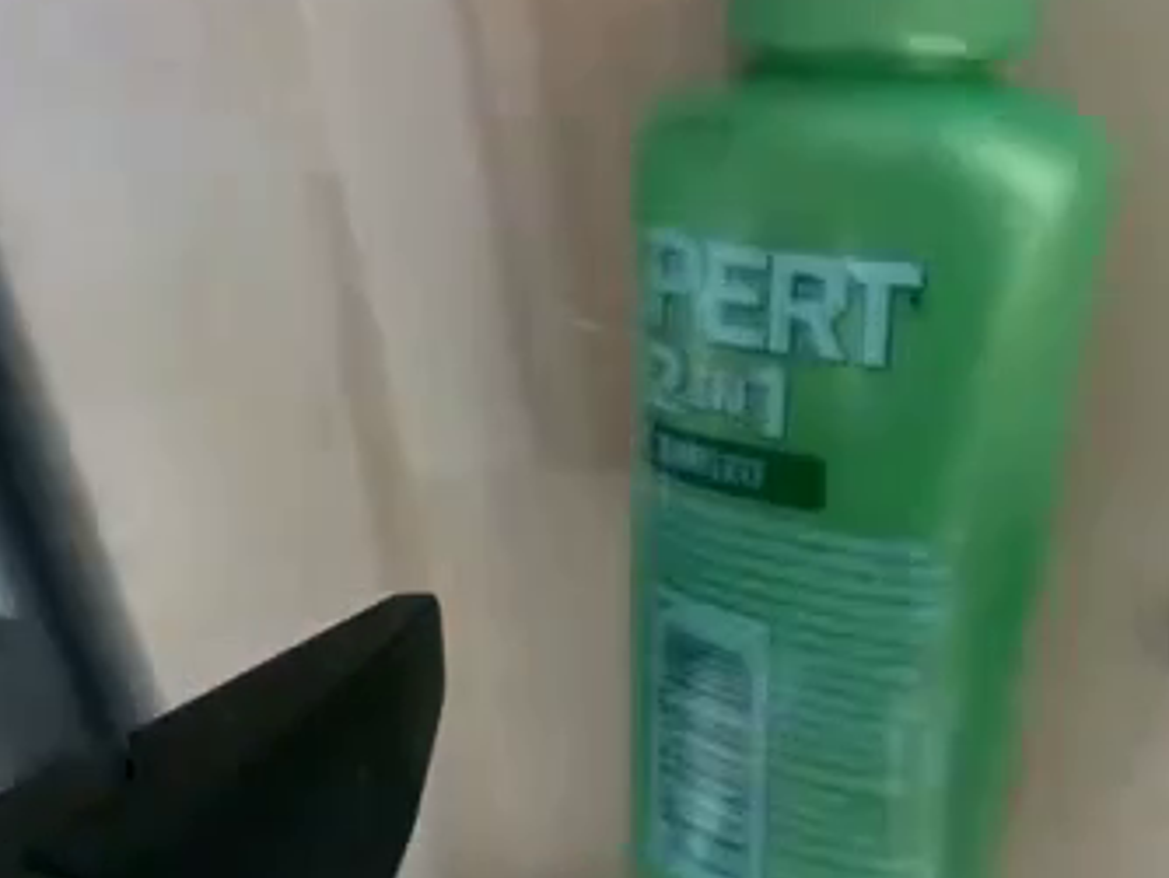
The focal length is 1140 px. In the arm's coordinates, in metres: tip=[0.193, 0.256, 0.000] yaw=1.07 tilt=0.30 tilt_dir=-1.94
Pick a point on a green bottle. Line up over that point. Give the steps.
Green bottle: pixel (827, 501)
Going straight down, the gripper lands at: (866, 605)
Offset right in the image ≈ 0.002 m
Offset up in the image ≈ 0.024 m
Image right, in the arm's axes = (cos(yaw), sin(yaw)) = (cos(1.07), sin(1.07)) = (0.480, 0.877)
Image up, in the arm's axes = (-sin(yaw), cos(yaw)) = (-0.877, 0.480)
Move = offset right × image right + offset up × image up = 0.002 × (0.480, 0.877) + 0.024 × (-0.877, 0.480) = (-0.020, 0.013) m
Goal = tip + move = (0.193, 0.256) + (-0.020, 0.013) = (0.173, 0.269) m
Distance to move = √((-0.020)² + 0.013²) = 0.024 m
Lined up before the move (within 0.02 m)? 0.024 ≥ 0.02, so no
